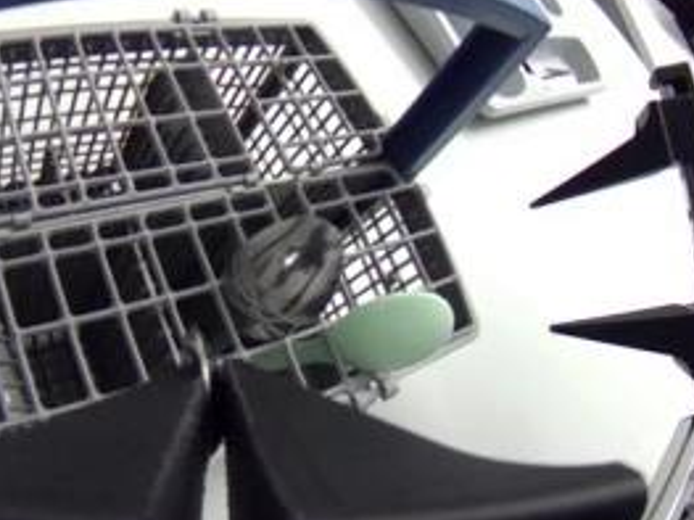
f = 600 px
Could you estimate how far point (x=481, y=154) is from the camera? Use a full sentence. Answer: The camera sees point (x=481, y=154) at a depth of 477 millimeters.
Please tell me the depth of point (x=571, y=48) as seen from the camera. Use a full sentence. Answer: Point (x=571, y=48) sits 641 millimeters from the camera.
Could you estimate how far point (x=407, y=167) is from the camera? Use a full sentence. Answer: Point (x=407, y=167) has a depth from the camera of 219 millimeters.
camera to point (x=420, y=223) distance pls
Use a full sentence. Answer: Judging by eye, point (x=420, y=223) is 226 millimeters from the camera.
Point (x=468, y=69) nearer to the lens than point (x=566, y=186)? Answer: yes
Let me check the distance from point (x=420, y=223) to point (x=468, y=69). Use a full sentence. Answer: The vector from point (x=420, y=223) to point (x=468, y=69) has a length of 65 millimeters.
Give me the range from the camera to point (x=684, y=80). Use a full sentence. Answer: The estimated depth of point (x=684, y=80) from the camera is 252 millimeters.
